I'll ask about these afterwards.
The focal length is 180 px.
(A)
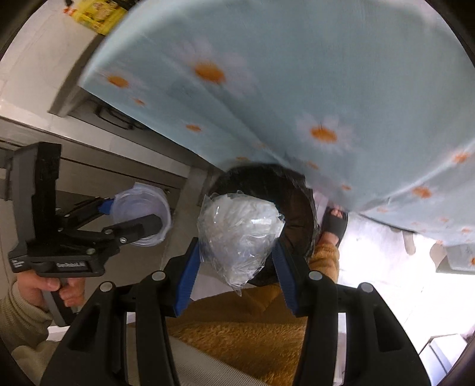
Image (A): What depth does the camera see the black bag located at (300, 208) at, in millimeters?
~356 mm
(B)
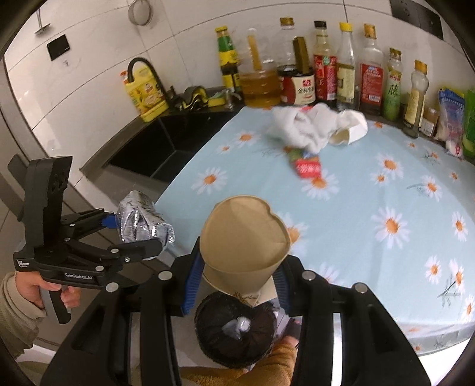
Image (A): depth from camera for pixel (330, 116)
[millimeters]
~97 mm
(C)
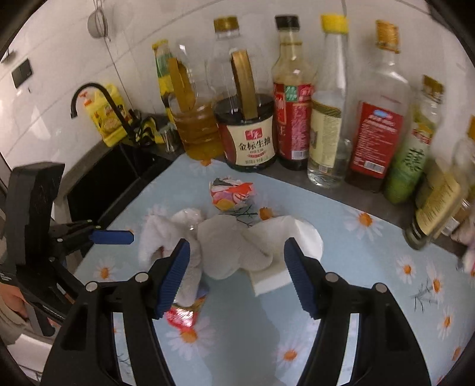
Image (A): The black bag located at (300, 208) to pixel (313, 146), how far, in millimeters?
~216 mm
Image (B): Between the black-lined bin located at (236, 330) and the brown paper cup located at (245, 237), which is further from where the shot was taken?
the black-lined bin
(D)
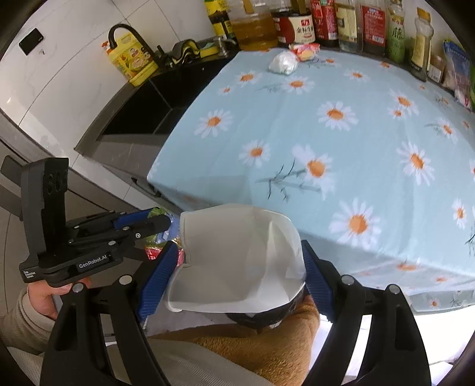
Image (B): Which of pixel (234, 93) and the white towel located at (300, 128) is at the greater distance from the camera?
pixel (234, 93)
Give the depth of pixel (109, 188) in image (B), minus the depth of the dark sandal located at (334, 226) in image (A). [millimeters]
-293 mm
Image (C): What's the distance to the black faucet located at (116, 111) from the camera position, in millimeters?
~477 mm
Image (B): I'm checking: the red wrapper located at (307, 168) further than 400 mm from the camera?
no
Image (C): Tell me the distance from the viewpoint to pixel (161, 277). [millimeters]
~77 mm
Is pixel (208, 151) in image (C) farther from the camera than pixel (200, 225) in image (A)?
yes
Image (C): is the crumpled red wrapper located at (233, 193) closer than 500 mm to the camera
yes
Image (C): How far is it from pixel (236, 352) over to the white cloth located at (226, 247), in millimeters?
~124 mm
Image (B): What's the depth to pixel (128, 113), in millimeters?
~620 mm
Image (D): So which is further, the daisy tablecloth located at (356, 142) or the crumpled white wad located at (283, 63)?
the crumpled white wad
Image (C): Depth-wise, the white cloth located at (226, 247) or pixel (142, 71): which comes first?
the white cloth located at (226, 247)
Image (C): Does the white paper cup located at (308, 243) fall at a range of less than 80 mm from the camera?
no
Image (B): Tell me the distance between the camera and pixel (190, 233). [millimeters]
~258 mm
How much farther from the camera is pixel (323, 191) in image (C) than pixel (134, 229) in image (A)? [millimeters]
130 mm
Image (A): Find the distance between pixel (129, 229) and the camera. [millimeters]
~127 mm
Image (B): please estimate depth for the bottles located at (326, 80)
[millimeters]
~347 mm
